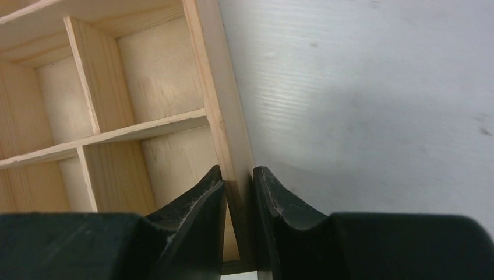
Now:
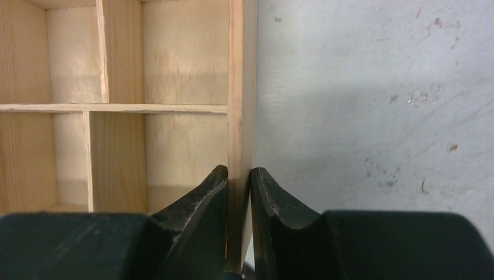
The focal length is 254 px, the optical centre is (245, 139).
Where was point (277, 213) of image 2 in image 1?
on the gripper
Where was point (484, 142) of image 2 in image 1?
out of view
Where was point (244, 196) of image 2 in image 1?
moved
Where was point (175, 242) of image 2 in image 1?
on the gripper
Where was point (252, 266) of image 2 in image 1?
out of view
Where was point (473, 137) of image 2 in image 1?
out of view
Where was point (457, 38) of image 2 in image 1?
out of view
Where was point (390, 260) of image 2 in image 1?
on the gripper
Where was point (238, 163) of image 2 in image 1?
moved
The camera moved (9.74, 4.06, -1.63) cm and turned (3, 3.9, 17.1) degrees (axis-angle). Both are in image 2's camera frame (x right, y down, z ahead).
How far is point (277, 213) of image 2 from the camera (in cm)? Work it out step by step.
Match in image 1: it moves with the camera, so can't triangulate
Depth by eye ≈ 7.7 cm
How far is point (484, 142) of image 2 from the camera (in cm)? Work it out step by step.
Match in image 1: out of view, so can't triangulate
Depth by eye ≈ 14.8 cm
